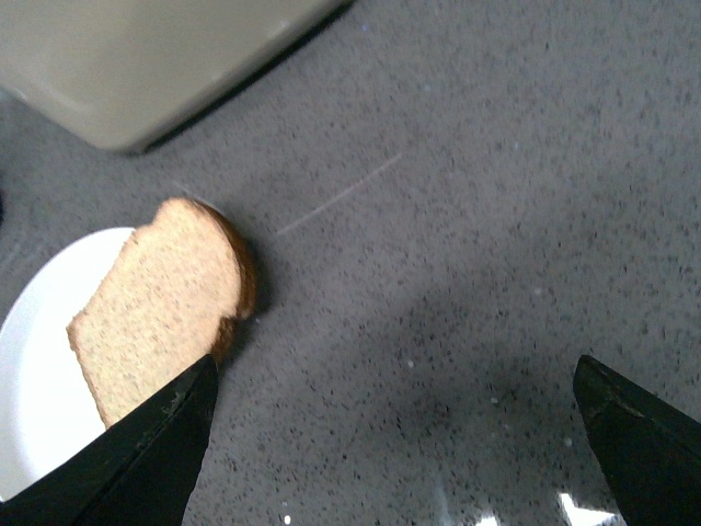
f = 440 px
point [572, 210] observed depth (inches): 8.5
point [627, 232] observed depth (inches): 8.1
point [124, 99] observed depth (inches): 11.2
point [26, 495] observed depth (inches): 2.4
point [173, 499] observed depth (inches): 3.2
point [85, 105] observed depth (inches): 11.0
